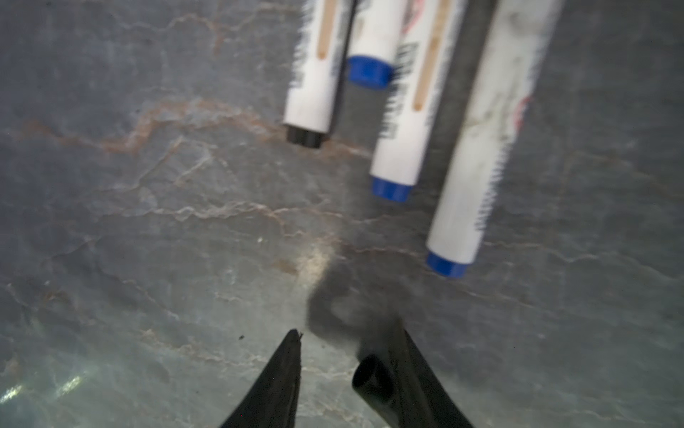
If we only count the gripper's forward direction, how far is the black cap at pixel <310, 138> from the fingertips, in m?
Answer: About 0.016 metres.
What left-right and up-down translation of the end effector aligns it with the black cap at pixel <310, 138>, leaving depth alone, in m?
Answer: Approximately 0.010 metres to the left and 0.071 metres up.
